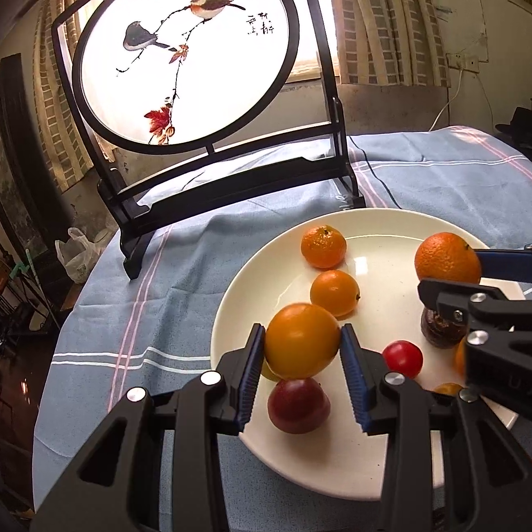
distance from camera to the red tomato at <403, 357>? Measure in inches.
approx. 5.7 inches
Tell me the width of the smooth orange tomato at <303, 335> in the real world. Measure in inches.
approx. 1.3 inches
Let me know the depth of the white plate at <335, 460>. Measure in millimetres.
approx. 123 millimetres
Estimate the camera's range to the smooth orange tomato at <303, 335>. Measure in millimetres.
approx. 102 millimetres
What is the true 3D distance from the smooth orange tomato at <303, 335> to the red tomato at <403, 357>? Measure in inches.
approx. 3.2 inches
